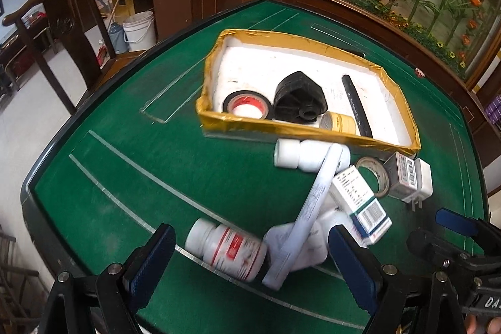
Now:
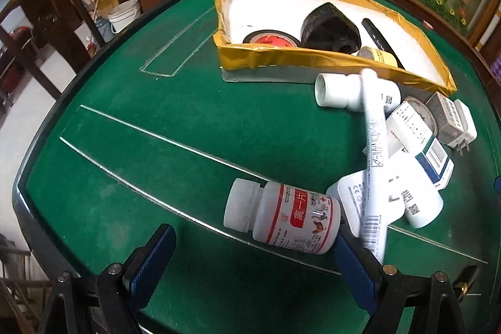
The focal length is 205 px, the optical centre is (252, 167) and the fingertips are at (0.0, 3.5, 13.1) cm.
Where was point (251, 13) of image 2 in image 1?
[240, 67]
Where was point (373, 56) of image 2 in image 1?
[331, 122]
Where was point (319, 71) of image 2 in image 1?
[278, 136]
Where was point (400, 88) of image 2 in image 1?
[352, 152]
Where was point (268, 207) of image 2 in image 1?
[213, 243]
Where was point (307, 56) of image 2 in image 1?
[268, 126]
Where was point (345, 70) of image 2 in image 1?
[300, 136]
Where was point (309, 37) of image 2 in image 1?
[278, 103]
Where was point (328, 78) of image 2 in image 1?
[283, 145]
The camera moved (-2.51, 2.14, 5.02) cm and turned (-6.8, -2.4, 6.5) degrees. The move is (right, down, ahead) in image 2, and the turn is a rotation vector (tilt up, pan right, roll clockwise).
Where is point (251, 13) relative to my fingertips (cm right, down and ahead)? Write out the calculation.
In image 1: (240, 67)
Lens distortion: too large to triangulate
Estimated depth ≈ 21.0 cm
Right of the camera ≈ 0.0 cm
Down from the camera ≈ -19.9 cm
Offset = (right, down, depth) − fingertips = (0.0, -19.9, 21.0) − (0.0, 3.5, 13.1) = (0.0, -23.4, 7.9) cm
Is that point where the fingertips would close? no
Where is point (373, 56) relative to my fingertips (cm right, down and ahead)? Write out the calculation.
In image 1: (331, 122)
Lens distortion: too large to triangulate
Estimated depth ≈ 14.8 cm
Right of the camera ≈ 11.5 cm
Down from the camera ≈ -10.6 cm
Offset = (right, down, depth) − fingertips = (11.5, -10.6, 14.8) − (0.0, 3.5, 13.1) = (11.5, -14.1, 1.7) cm
Is that point where the fingertips would close? no
